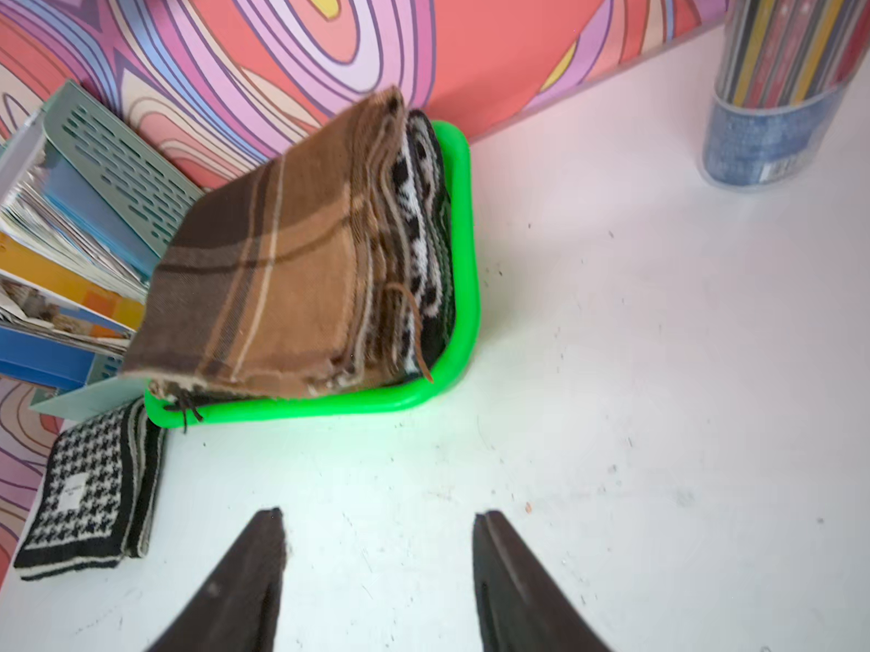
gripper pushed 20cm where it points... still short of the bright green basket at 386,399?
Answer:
No.
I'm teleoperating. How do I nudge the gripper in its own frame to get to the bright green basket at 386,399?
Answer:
Left: 0.1cm; down: 7.2cm; forward: 14.5cm.
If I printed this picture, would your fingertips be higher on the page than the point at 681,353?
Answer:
No.
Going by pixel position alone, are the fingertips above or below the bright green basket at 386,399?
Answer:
Below.
